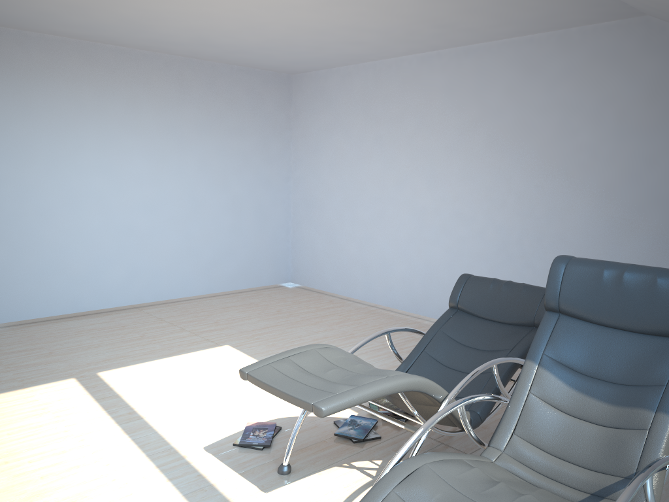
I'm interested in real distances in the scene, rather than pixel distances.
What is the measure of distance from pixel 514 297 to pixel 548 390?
1124mm

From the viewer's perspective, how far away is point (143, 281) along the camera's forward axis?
6.83 m

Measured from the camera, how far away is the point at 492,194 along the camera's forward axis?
19.0ft

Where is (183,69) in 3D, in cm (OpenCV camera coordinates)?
(-178, -215, 686)

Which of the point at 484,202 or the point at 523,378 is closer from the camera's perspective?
the point at 523,378

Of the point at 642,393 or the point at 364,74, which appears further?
the point at 364,74

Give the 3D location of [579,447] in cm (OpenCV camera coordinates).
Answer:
(104, 83, 245)

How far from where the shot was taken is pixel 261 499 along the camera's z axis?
2911mm

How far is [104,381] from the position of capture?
4459 millimetres

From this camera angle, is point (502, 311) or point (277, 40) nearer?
point (502, 311)

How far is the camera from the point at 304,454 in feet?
11.1

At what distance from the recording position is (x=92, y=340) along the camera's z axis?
5.48m

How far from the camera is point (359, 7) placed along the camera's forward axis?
4610mm

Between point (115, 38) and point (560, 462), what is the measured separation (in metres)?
5.63

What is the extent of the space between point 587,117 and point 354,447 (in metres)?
3.51

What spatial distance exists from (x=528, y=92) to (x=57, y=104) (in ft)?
15.4

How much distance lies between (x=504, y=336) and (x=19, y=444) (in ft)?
9.77

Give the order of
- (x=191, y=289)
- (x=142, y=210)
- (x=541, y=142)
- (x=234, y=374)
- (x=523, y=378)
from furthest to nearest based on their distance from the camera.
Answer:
(x=191, y=289), (x=142, y=210), (x=541, y=142), (x=234, y=374), (x=523, y=378)

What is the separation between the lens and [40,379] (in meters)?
4.47

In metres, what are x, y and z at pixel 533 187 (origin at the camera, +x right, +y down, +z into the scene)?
(1.88, -0.60, 5.47)

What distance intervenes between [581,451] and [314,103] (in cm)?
607

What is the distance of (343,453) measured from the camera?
3.40 m

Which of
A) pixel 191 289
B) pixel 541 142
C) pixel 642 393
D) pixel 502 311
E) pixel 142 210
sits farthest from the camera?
pixel 191 289
